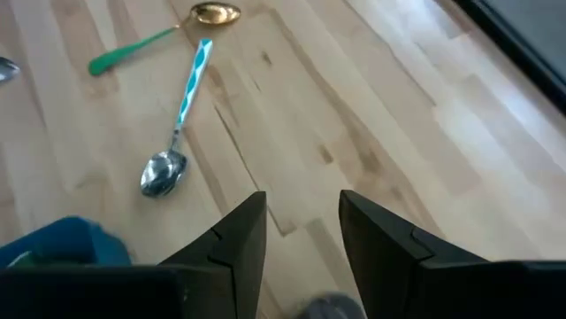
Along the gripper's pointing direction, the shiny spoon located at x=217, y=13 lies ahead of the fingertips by 31.4cm.
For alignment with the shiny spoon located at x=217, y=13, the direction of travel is left.
